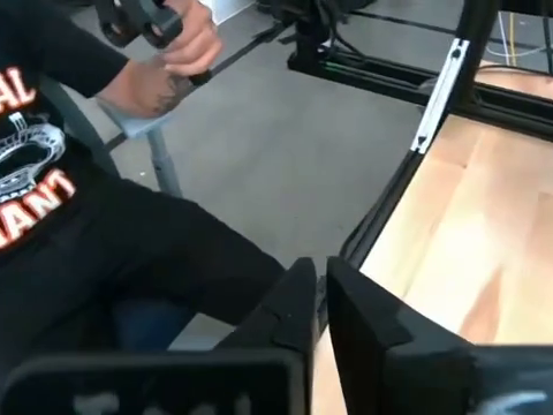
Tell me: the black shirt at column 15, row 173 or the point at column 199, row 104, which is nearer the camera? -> the black shirt at column 15, row 173
